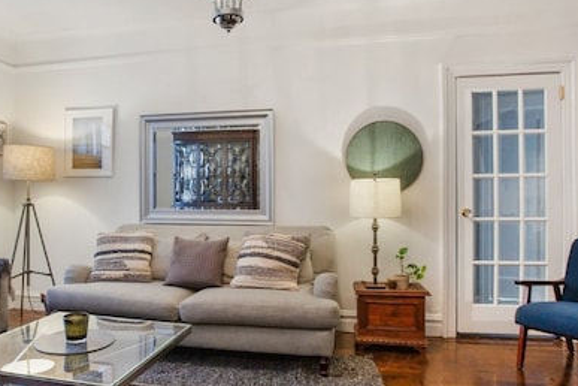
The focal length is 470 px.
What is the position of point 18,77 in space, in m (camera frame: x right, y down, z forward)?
(-2.65, -1.14, 4.33)

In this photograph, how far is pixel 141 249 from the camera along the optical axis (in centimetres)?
356

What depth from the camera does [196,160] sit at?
161 inches

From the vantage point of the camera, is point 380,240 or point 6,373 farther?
point 380,240

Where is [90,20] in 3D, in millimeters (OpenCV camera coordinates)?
(-1754, -1518, 3981)

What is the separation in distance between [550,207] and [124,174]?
3494 mm

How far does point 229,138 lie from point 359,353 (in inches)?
79.5

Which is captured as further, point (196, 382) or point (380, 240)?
point (380, 240)

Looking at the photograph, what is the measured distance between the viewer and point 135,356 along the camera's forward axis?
2.02 metres

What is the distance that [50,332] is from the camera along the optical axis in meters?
2.29

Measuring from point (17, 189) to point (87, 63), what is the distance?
1394 millimetres

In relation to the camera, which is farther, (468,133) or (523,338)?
(468,133)

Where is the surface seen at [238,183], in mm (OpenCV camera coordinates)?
(-454, -82, 4052)

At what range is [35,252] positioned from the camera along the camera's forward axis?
14.0 feet

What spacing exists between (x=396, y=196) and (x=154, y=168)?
2.10 m

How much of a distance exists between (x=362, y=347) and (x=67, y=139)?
10.4 feet

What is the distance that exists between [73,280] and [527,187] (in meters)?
3.50

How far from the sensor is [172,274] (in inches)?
132

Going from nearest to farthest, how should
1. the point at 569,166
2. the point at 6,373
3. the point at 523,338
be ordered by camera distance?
the point at 6,373
the point at 523,338
the point at 569,166

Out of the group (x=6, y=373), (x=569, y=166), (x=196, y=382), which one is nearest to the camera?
(x=6, y=373)

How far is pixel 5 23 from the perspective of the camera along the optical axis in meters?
3.95

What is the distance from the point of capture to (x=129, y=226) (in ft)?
13.4

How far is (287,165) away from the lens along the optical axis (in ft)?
13.1
